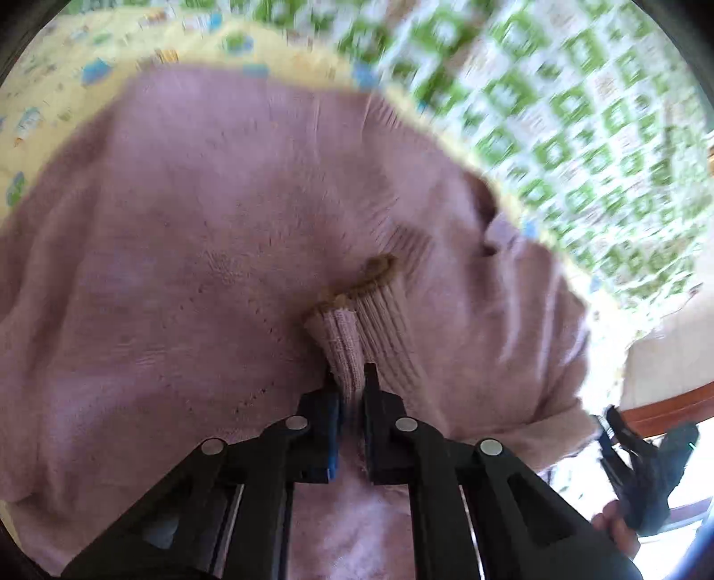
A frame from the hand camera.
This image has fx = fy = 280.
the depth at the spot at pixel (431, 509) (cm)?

Approx. 4.6 centimeters

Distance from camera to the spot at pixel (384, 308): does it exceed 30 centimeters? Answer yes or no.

No

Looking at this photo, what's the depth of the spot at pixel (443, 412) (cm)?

Approx. 17.6 centimeters

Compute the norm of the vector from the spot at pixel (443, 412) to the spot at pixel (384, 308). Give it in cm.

Approx. 10.3 centimeters

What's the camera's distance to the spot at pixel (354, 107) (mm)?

Approx. 158 millimeters

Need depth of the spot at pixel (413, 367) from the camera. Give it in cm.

Approx. 13.6 centimeters

